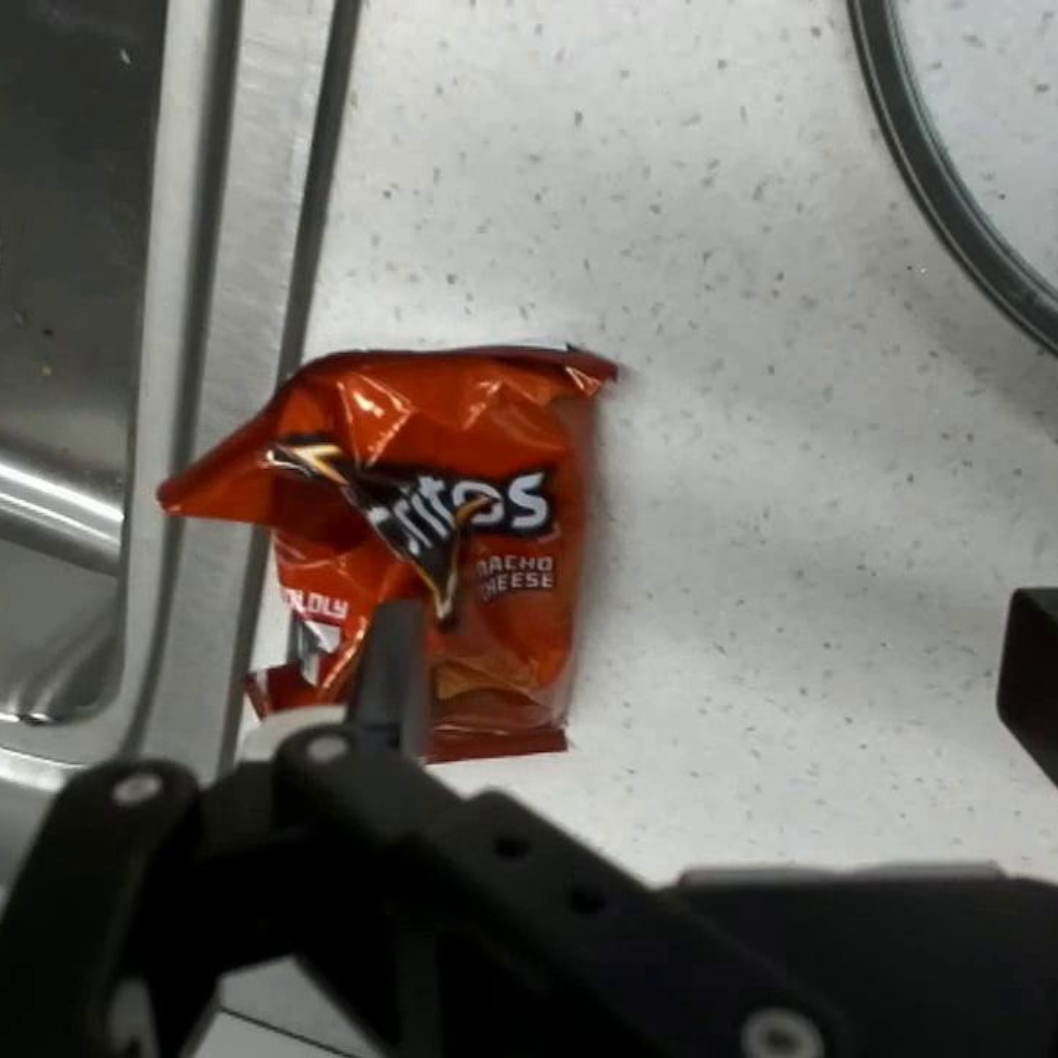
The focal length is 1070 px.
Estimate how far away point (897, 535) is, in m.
0.302
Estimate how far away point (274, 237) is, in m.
0.293
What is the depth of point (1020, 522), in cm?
29.2
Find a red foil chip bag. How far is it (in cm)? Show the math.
Pixel: (409, 457)
Edges: (165, 509), (580, 565)
Size in pixels = √((580 − 165)² + (565 − 509)²) = 419 px
Real size ≈ 11.2 cm
Depth = focal length × real size ÷ size in pixels = 1070 × 11.2 ÷ 419 = 28.6 cm
